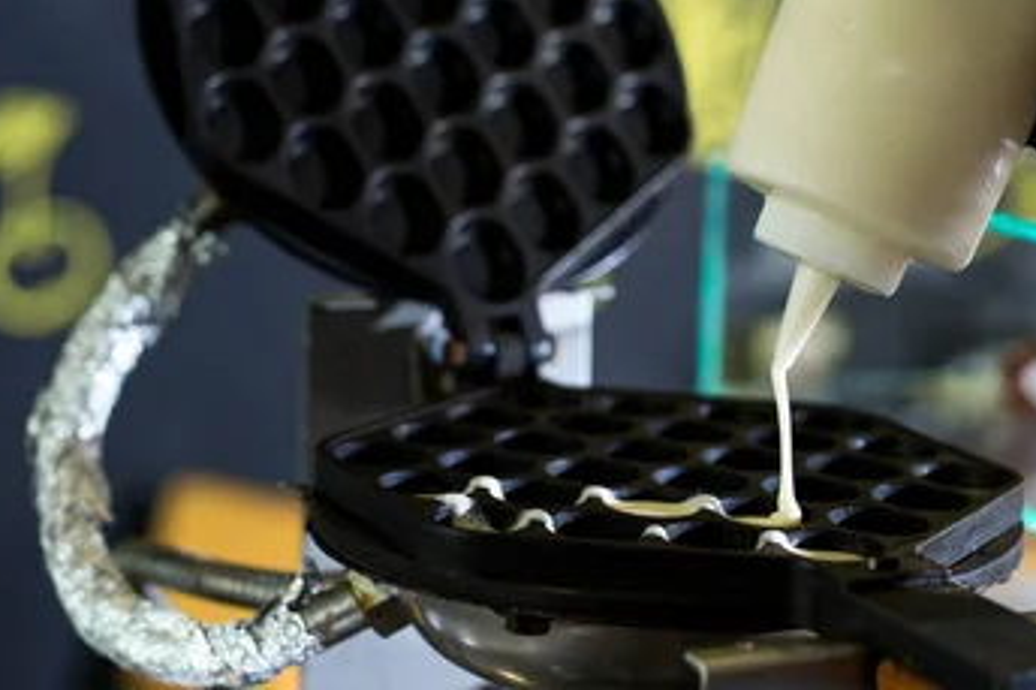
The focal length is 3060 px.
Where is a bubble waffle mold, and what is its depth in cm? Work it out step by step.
Pixel: (655, 462)
Edge pixels: (317, 492), (1016, 522)
Size in pixels = sqrt((1016 - 317)^2 + (522 - 492)^2) = 700 px
Actual size ≈ 19.5 cm
Distance from the camera = focal length * actual size / size in pixels = 3060 * 19.5 / 700 = 85.2 cm
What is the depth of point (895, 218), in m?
0.851
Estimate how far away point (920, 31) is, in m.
0.854
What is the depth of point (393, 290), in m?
1.011
